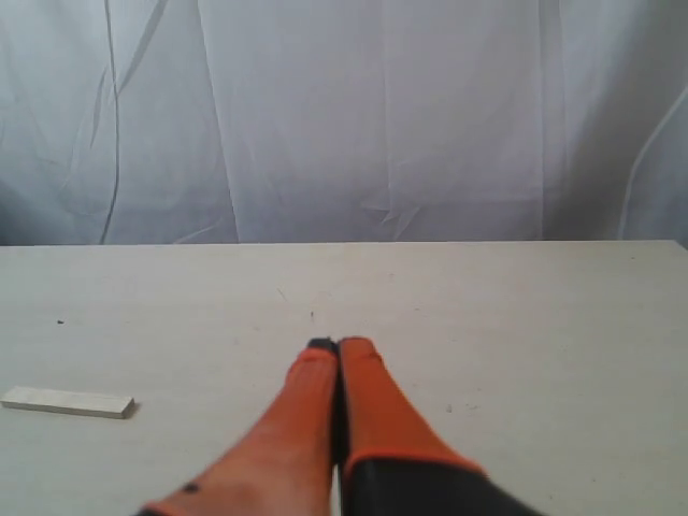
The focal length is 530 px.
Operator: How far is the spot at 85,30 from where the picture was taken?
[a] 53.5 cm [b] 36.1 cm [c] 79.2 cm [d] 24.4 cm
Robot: c
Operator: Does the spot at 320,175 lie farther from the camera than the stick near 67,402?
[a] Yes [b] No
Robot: a
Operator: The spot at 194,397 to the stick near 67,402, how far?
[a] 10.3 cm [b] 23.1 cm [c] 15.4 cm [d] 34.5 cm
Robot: a
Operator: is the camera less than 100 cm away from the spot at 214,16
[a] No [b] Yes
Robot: b
